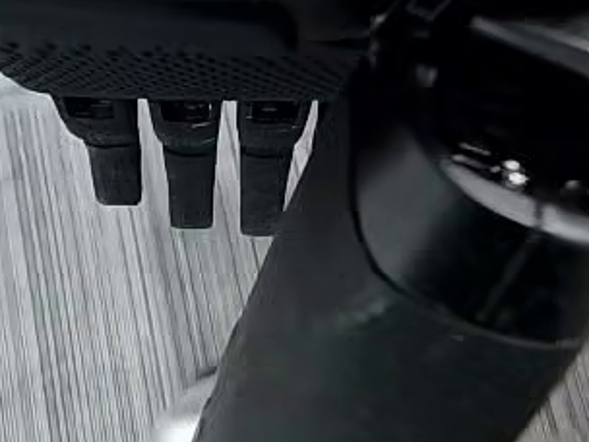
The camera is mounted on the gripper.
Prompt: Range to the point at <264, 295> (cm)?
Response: ~7.4 centimeters

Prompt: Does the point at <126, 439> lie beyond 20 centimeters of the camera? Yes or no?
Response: yes

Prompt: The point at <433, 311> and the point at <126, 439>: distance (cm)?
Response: ~50.2 centimeters

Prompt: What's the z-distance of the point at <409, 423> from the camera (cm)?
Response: ~6.6 centimeters

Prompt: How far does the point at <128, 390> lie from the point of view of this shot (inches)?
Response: ~20.0 inches

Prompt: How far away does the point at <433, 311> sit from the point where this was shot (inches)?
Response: ~2.2 inches

